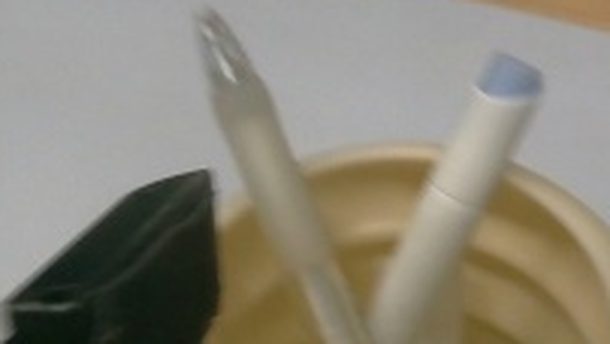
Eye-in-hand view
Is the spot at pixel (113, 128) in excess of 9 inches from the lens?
yep
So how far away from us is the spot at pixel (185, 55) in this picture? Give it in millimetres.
358
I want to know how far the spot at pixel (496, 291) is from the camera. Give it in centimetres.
15.5
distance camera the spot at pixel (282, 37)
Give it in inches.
14.0
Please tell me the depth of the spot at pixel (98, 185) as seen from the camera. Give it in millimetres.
299
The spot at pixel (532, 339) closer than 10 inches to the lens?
yep
